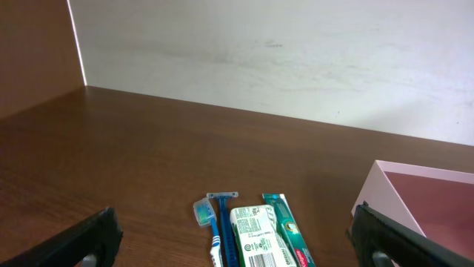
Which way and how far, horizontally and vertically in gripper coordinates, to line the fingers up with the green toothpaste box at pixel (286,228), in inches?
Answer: Right by 2.4 inches, down by 6.3 inches.
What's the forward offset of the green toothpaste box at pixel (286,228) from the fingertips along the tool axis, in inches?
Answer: 5.6 inches.
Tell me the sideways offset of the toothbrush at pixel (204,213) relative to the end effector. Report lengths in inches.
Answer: Left by 1.6 inches.
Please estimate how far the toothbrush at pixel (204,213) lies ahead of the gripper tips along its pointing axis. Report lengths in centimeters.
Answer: 16.4 centimeters.
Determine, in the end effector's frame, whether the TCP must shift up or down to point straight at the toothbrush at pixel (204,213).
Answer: Down.
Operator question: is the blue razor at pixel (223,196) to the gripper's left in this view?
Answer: Yes.
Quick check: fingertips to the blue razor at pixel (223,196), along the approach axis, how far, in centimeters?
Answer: 20.1 centimeters.
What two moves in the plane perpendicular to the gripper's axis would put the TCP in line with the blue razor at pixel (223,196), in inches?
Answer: Left by 0.7 inches, down by 6.3 inches.
